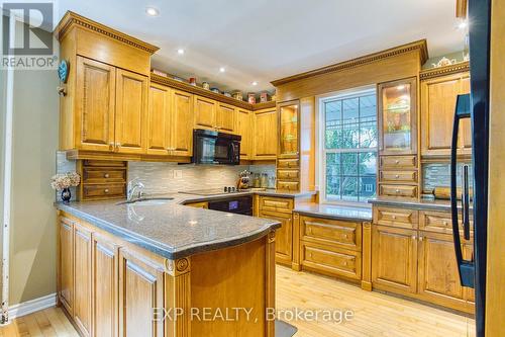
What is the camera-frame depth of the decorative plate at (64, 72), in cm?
238.3
